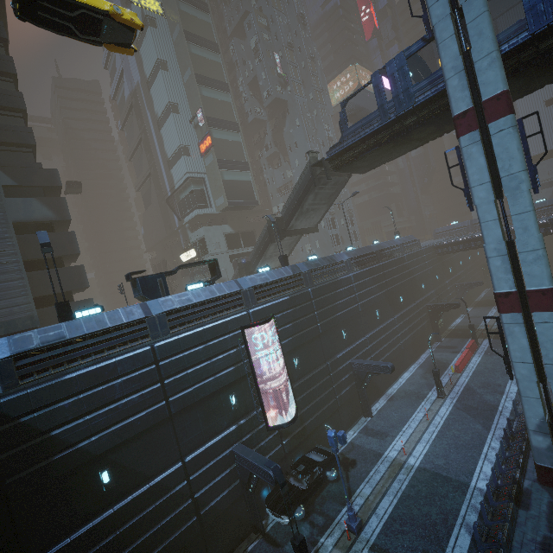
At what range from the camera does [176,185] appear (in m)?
40.9

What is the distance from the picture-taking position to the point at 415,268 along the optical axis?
34.8m

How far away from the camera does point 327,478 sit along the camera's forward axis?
16.8 meters

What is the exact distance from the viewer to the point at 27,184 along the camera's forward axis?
22453 mm

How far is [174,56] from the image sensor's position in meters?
39.4

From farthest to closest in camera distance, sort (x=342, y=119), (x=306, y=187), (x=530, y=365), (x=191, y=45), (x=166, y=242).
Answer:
(x=166, y=242) → (x=191, y=45) → (x=306, y=187) → (x=342, y=119) → (x=530, y=365)

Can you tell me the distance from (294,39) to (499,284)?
195ft

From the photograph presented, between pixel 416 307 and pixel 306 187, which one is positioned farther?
pixel 416 307

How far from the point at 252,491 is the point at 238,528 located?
2407mm

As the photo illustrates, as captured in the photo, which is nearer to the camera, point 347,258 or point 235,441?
point 235,441

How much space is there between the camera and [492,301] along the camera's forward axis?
46.0 metres

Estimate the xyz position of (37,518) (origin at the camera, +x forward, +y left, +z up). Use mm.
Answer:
(10367, 8958, -9055)

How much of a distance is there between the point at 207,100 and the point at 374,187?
44766 mm

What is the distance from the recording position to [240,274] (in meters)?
31.3

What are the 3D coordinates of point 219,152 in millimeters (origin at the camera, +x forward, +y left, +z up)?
(38844, 7951, 17419)

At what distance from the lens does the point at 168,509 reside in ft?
42.8

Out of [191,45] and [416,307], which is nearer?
[416,307]

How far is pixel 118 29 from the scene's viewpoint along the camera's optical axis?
12.1m

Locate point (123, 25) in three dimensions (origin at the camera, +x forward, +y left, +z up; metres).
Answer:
(12.03, 6.67, 10.92)

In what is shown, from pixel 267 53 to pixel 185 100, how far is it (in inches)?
730

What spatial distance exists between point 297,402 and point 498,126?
1893 centimetres

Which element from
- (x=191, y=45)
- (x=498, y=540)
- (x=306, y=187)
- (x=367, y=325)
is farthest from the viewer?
(x=191, y=45)

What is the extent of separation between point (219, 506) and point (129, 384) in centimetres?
836
